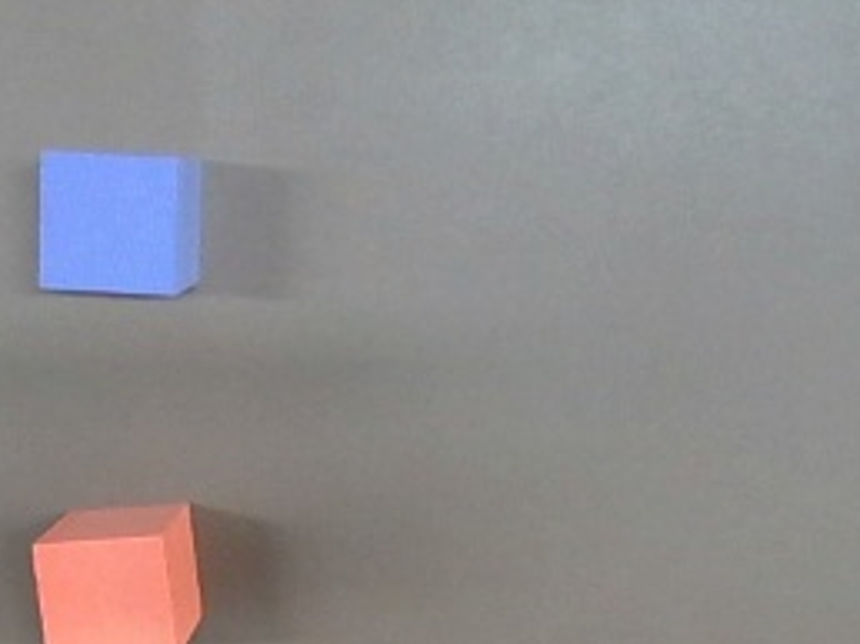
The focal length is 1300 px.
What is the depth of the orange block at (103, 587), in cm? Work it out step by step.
Physical span ~ 7.9 cm
Opposite edges: (37, 594), (203, 579)
Apparent span = sqrt((203 - 37)**2 + (594 - 579)**2) = 167 px
Distance from the camera = focal length * physical span / apparent span = 1300 * 7.9 / 167 = 61.5 cm
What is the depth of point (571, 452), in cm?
63.2
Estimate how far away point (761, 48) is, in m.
0.589
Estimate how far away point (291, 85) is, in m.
0.602
